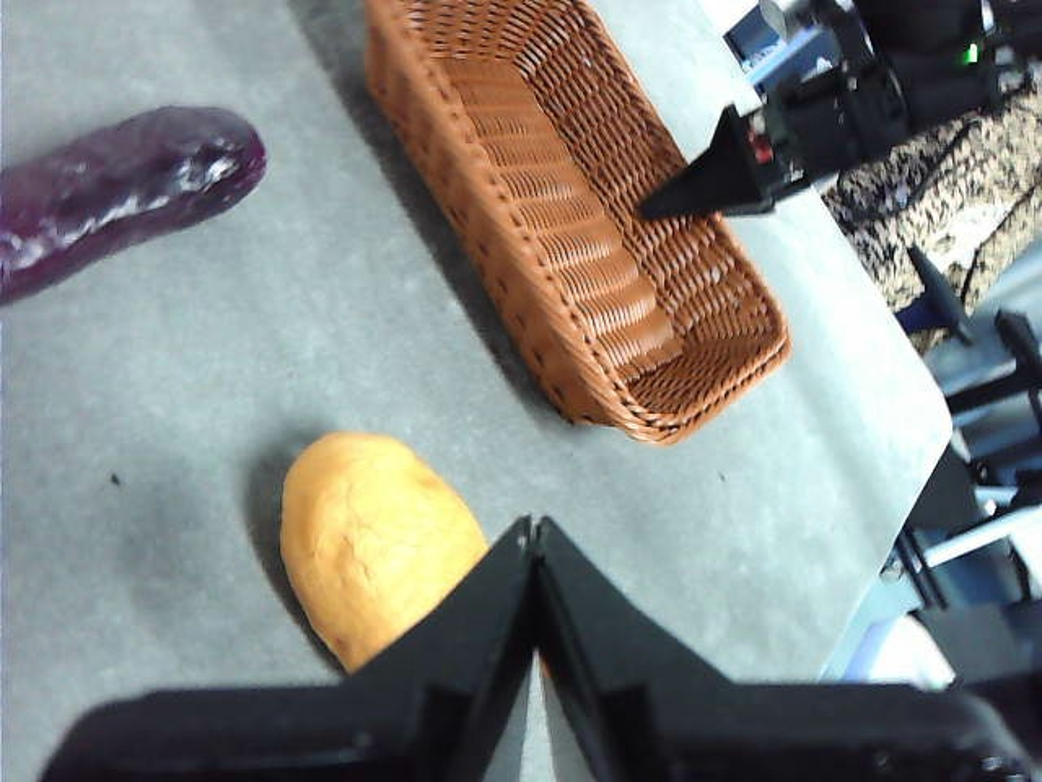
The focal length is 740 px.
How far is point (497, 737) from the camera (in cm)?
9.3
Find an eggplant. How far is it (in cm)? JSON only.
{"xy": [122, 196], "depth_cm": 24.9}
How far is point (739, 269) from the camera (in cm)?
44.2
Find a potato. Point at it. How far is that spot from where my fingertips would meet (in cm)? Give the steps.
Where the fingertips would meet: pixel (532, 541), depth ≈ 13.3 cm
Potato: pixel (376, 540), depth ≈ 22.8 cm
Forward = object depth − fingertip depth = 22.8 − 13.3 = 9.5 cm
Right of the fingertips ≈ -4.8 cm
Down from the fingertips ≈ 1.9 cm
Distance = √(forward² + right² + down²) = √(9.5² + (-4.8)² + 1.9²) = 10.8 cm
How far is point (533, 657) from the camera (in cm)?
11.9
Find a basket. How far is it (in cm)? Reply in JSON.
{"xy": [570, 214], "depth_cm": 46.6}
